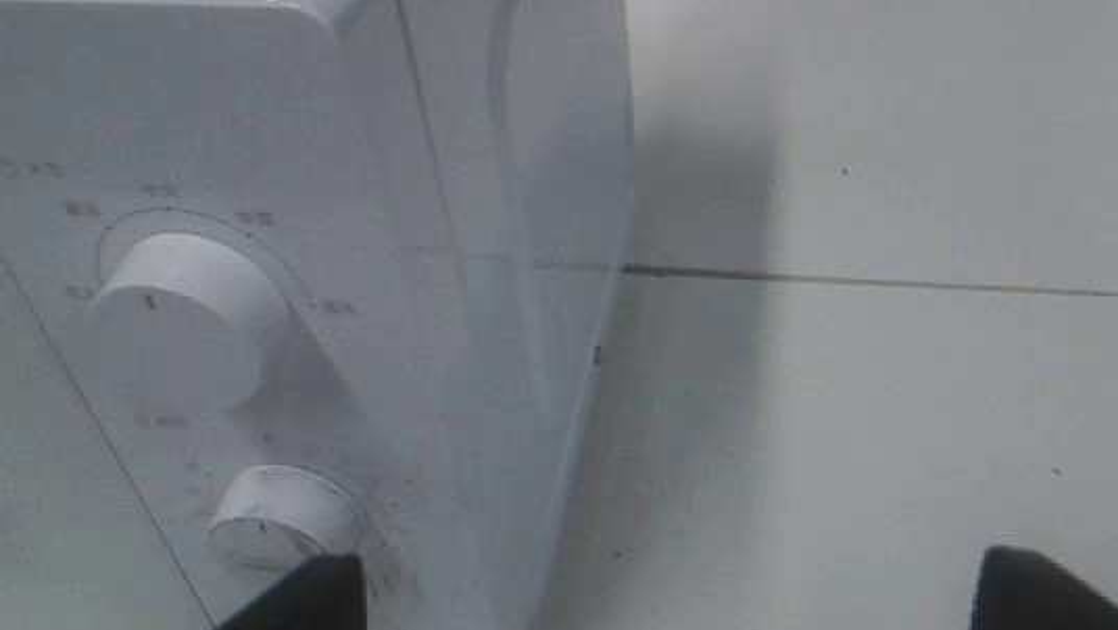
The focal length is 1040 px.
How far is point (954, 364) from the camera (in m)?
0.489
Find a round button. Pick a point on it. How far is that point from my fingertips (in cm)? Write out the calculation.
Where the fingertips would meet: at (668, 626), depth ≈ 12.0 cm
Round button: at (188, 318), depth ≈ 21.8 cm
Ahead = object depth - fingertip depth = 21.8 - 12.0 = 9.8 cm
Right of the fingertips ≈ -9.9 cm
Down from the fingertips ≈ -3.9 cm
Distance = √(ahead² + right² + down²) = √(9.8² + (-9.9)² + (-3.9)²) = 14.5 cm
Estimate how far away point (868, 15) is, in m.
0.766
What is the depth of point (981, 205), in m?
0.583
